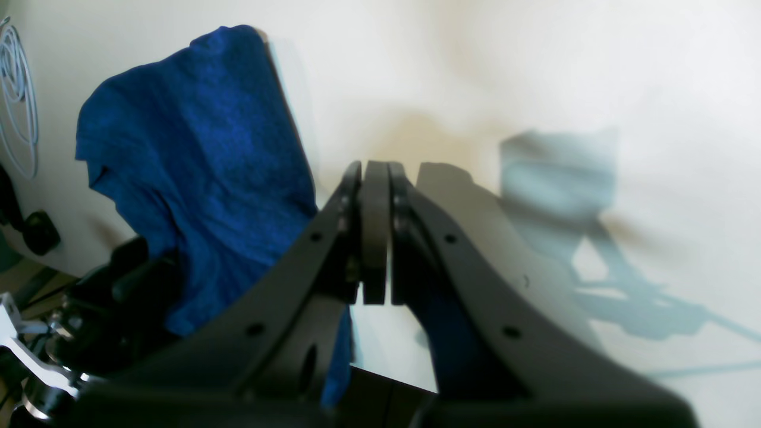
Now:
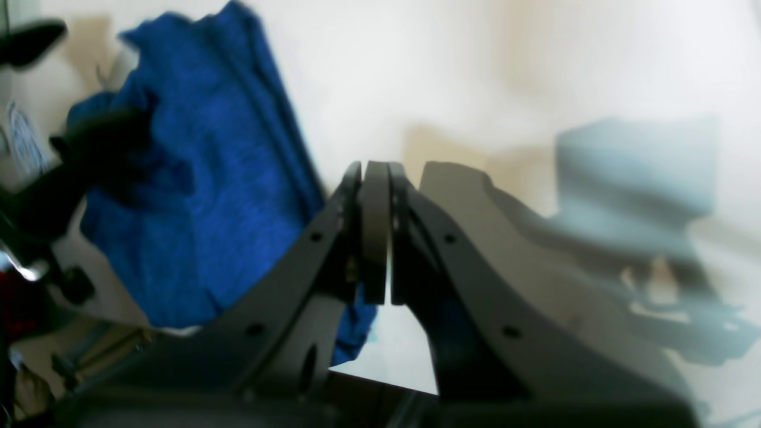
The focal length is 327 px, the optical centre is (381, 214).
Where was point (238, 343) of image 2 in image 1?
on the gripper
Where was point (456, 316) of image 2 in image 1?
on the gripper
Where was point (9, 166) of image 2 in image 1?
out of view
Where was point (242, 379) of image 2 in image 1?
on the gripper
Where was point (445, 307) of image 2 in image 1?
on the gripper
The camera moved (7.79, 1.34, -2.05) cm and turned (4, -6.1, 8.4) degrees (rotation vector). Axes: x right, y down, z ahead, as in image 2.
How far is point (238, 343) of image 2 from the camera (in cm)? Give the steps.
In image 1: it moves with the camera, so can't triangulate
Depth ≈ 5.4 cm
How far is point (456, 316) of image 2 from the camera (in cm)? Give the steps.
In image 1: it moves with the camera, so can't triangulate
Depth ≈ 6.7 cm
